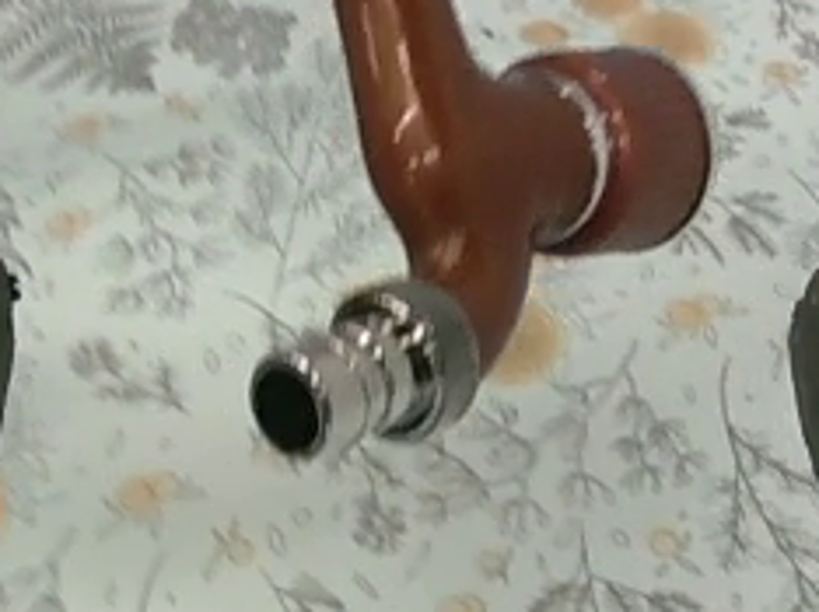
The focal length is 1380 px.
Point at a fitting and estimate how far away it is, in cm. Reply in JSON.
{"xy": [397, 372], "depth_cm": 18.3}
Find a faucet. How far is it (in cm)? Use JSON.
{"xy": [575, 155], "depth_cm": 21.9}
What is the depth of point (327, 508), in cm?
44.9
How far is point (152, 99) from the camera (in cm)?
60.8
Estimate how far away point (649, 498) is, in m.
0.443
